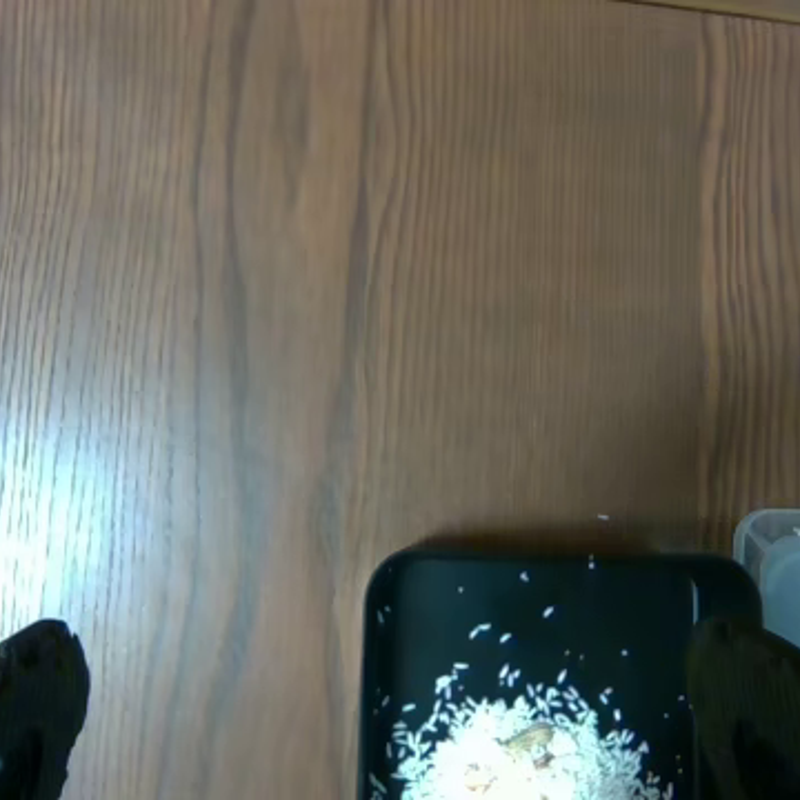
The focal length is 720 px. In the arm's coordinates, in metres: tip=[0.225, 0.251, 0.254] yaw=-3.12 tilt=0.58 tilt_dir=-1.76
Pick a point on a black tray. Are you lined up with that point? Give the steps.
Black tray: pixel (630, 603)
Going straight down, the gripper lands at: (302, 528)
Error right in the picture: about 0.168 m
Error up in the picture: about -0.038 m
Picture right, in the arm's axes = (cos(yaw), sin(yaw)) = (cos(-3.12), sin(-3.12)) = (-1.000, -0.022)
Picture up, in the arm's axes = (-sin(yaw), cos(yaw)) = (0.022, -1.000)
Move = error right * picture right + error up * picture up = 0.168 * (-1.000, -0.022) + (-0.038) * (0.022, -1.000) = (-0.169, 0.034) m
New position = tip + move = (0.225, 0.251) + (-0.169, 0.034) = (0.056, 0.285) m
Distance to move = sqrt((-0.169)^2 + 0.034^2) = 0.172 m
Lined up (within 0.02 m)? 0.172 >= 0.02, so no
